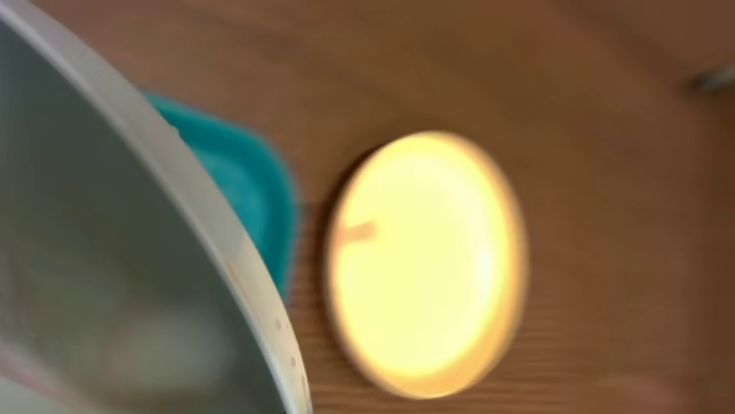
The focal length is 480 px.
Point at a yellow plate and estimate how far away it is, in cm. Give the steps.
Location: (423, 266)
Edges: (425, 132), (425, 398)
Size in pixels = 398 - 132 = 266 px
Physical size ≈ 19.0 cm
Depth = focal length * physical size / size in pixels = 480 * 19.0 / 266 = 34.3 cm
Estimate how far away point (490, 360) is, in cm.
37.9
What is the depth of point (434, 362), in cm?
35.5
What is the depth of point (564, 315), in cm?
46.2
